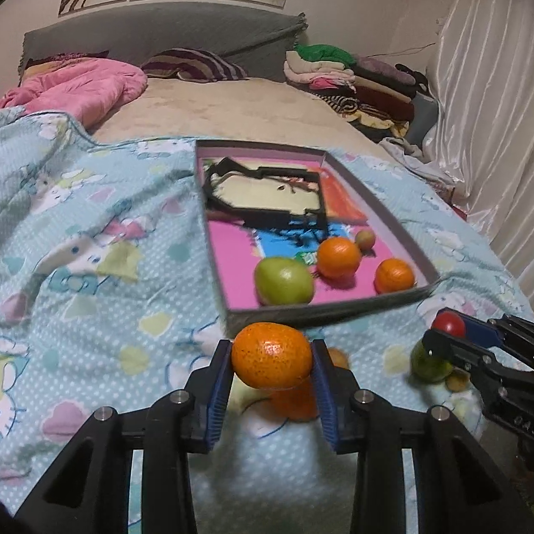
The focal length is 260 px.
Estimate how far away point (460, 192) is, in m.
1.221
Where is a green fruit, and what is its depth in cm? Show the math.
Location: (283, 280)
Edge pixels: (254, 282), (313, 279)
Span in the image = √((313 − 254)² + (282 − 279)²) = 59 px
True span ≈ 4.2 cm
Depth = focal length × true span ÷ span in the image = 260 × 4.2 ÷ 59 = 18.5 cm
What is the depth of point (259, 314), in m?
0.166
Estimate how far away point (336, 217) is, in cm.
30.1
